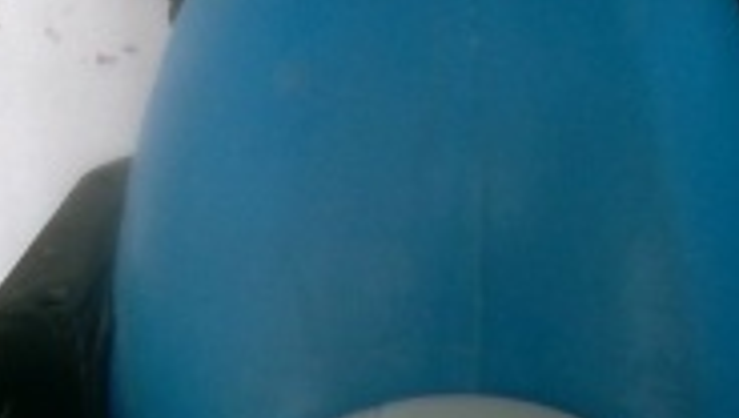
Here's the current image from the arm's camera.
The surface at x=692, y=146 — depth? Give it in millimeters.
I'd estimate 70 mm.
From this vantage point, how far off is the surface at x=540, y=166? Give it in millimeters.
About 67 mm from the camera.
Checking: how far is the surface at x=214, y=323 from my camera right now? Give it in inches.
I'd estimate 2.7 in.
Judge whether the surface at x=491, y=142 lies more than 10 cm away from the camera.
no
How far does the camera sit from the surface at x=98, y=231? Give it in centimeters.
It's roughly 8.6 cm from the lens.
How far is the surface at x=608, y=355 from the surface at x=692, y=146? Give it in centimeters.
1.8 cm or so.
